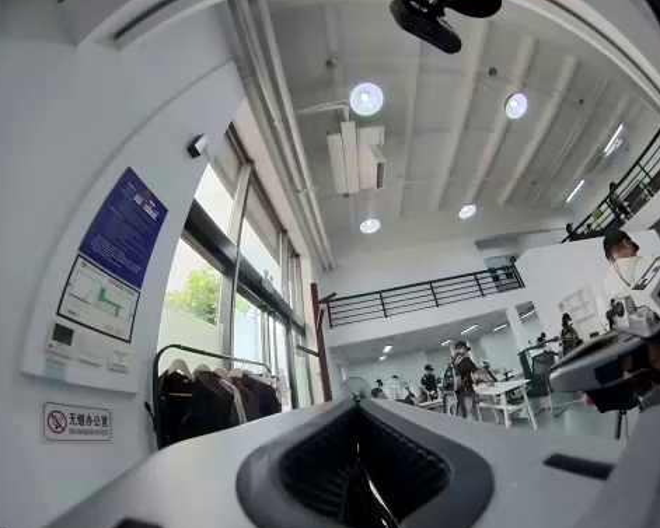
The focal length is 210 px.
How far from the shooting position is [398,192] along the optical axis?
17.502ft

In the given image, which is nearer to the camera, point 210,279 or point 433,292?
point 210,279

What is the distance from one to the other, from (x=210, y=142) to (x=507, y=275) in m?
6.974

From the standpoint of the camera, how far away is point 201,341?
1.417m

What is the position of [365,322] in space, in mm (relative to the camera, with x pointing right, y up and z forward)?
(862, -1454, 5028)

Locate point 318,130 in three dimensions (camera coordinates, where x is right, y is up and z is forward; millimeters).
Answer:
(-242, 2493, 3746)

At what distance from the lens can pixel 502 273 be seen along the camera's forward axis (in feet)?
16.264

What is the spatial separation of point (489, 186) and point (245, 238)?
662.5cm

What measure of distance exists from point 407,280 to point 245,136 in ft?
15.275

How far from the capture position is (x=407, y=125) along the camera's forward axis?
3.864m

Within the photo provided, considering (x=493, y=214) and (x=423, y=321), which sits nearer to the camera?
(x=423, y=321)

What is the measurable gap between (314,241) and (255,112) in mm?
3259

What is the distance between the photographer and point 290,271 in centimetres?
488.0

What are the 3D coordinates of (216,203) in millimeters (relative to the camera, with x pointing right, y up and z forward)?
(-1219, 671, 2179)

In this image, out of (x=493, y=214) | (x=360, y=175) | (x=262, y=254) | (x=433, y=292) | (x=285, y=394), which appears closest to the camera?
(x=285, y=394)

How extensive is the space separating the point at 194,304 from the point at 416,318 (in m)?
4.744

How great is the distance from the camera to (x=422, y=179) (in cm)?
514.6

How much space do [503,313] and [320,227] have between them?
528.5 cm

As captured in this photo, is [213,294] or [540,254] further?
[540,254]

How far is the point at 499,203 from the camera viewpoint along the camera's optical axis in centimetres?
567.4

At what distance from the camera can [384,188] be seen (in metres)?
5.212

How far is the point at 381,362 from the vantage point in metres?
5.064

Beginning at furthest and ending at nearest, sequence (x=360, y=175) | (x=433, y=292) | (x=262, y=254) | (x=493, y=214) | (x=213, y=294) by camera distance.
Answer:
(x=493, y=214) > (x=433, y=292) > (x=360, y=175) > (x=262, y=254) > (x=213, y=294)
